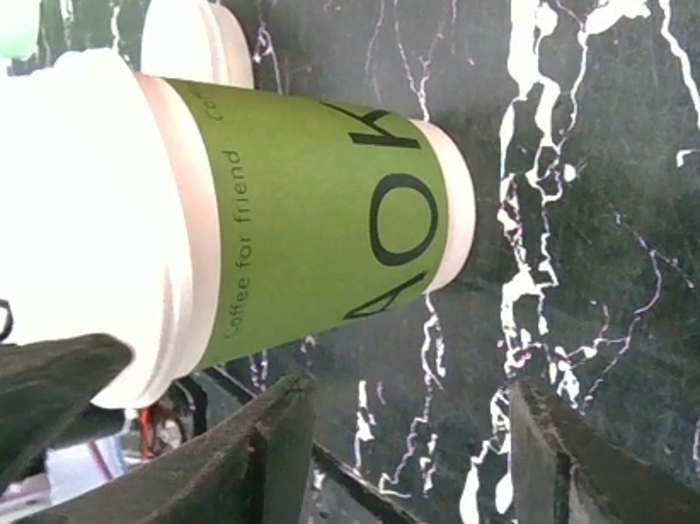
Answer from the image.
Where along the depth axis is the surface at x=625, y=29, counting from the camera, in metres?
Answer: 0.186 metres
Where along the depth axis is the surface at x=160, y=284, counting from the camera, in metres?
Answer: 0.166 metres
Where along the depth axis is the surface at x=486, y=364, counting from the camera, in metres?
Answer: 0.243 metres
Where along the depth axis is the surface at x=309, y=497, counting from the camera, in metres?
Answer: 0.357 metres
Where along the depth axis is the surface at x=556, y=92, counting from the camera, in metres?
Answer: 0.207 metres
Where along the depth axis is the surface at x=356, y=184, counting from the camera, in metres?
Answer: 0.204 metres
